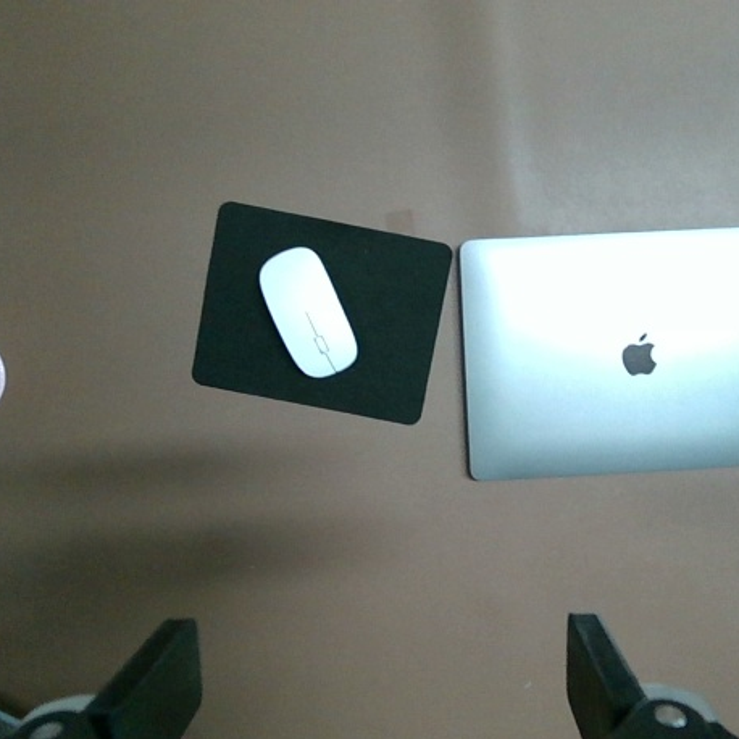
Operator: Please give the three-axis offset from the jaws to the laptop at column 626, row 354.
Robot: Right by 18.6cm, then up by 6.3cm, then forward by 39.2cm
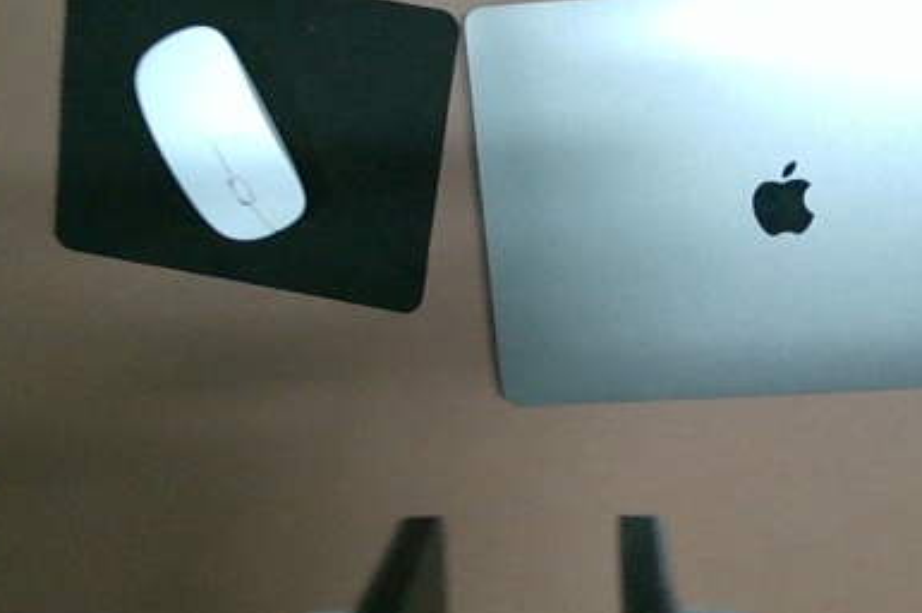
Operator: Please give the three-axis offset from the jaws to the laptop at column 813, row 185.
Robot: Right by 12.2cm, then up by 5.2cm, then forward by 31.0cm
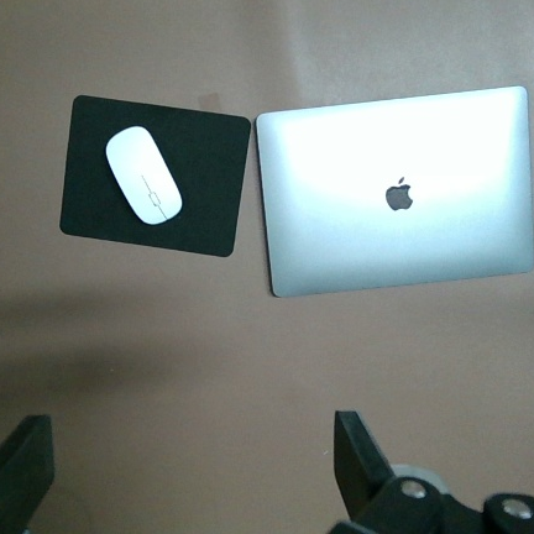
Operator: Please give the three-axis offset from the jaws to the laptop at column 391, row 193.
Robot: Right by 19.7cm, then up by 8.4cm, then forward by 38.8cm
